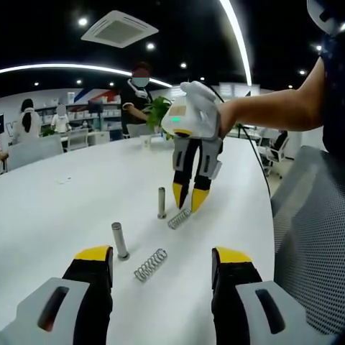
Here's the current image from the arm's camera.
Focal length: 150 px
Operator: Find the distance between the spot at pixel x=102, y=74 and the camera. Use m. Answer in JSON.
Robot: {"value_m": 3.825}
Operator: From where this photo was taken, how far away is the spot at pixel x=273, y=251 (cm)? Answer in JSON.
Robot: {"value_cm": 17.7}
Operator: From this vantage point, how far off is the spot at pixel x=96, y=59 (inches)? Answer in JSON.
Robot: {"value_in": 109.7}
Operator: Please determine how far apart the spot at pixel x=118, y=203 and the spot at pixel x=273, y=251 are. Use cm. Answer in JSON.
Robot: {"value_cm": 31.4}
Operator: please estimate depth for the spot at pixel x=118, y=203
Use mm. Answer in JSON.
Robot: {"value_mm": 313}
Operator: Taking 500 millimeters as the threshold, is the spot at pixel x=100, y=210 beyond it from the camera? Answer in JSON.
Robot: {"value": false}
